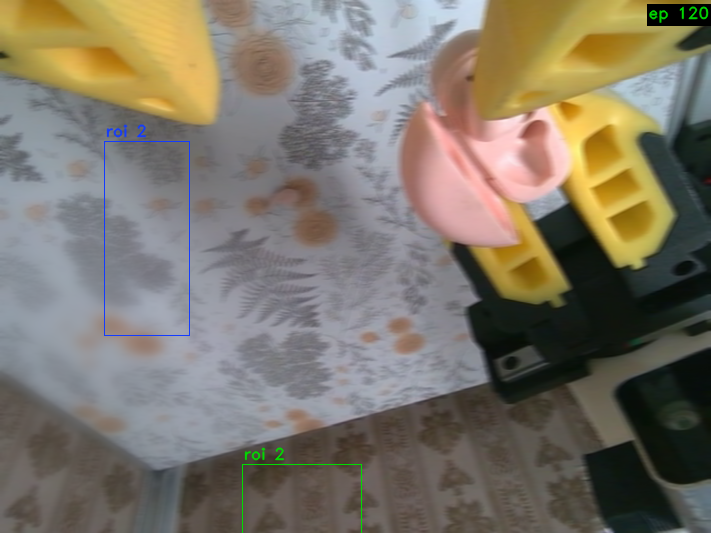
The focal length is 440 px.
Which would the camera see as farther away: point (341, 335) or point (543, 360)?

point (341, 335)

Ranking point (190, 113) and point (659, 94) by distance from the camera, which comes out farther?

point (659, 94)

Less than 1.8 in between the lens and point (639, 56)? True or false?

False.

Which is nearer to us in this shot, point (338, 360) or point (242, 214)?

point (242, 214)

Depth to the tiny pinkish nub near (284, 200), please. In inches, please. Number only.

14.2

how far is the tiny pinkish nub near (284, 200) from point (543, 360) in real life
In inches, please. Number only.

10.0

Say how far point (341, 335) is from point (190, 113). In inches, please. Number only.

17.3

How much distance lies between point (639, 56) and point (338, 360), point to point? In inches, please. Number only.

19.8

